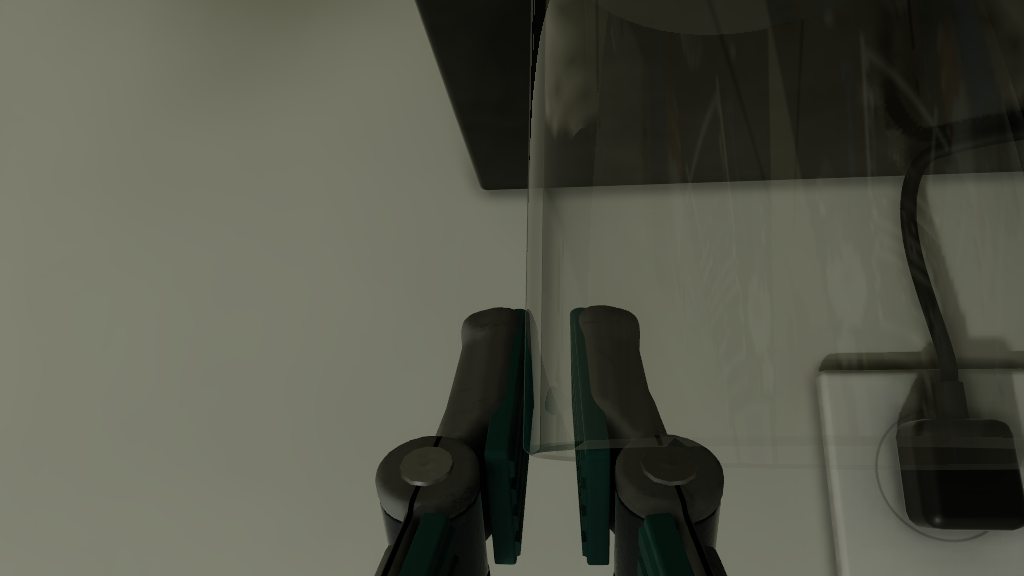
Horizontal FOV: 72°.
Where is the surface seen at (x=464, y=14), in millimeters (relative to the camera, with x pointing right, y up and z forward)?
(-14, 81, 208)

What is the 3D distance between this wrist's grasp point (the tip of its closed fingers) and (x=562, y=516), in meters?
0.18

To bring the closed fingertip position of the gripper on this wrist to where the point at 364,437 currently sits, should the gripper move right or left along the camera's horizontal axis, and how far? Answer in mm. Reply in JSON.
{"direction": "left", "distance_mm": 73}

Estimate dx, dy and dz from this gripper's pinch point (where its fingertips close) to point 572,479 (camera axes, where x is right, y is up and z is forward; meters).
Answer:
(0.018, -0.060, 0.165)

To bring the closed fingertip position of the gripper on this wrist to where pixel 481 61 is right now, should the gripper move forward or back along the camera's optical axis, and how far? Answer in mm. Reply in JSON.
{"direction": "forward", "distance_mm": 97}

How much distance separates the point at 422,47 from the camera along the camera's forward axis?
1.193ft

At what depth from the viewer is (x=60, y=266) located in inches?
13.79

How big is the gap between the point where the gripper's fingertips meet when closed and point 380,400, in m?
0.20

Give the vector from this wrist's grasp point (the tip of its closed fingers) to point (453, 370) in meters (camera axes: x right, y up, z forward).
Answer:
(-0.034, -0.016, 0.182)

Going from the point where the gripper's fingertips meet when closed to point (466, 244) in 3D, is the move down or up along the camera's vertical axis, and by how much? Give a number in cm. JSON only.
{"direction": "up", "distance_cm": 4.2}

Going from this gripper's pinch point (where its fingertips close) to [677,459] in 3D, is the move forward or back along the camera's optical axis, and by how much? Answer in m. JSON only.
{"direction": "back", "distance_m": 0.036}

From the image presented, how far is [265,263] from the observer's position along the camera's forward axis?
340 mm

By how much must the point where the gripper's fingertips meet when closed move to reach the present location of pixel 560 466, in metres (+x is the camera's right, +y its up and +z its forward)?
(0.013, -0.055, 0.167)

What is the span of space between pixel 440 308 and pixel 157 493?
0.15 m

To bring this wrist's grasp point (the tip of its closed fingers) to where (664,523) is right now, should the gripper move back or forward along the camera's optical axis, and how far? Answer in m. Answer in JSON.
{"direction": "back", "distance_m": 0.044}

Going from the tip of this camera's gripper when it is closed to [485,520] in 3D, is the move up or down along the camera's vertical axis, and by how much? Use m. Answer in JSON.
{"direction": "down", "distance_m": 0.018}

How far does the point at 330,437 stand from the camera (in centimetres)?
31.4

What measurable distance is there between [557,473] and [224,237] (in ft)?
0.65

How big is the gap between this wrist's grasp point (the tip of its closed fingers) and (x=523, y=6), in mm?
125

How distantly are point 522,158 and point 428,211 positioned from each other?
0.201 ft
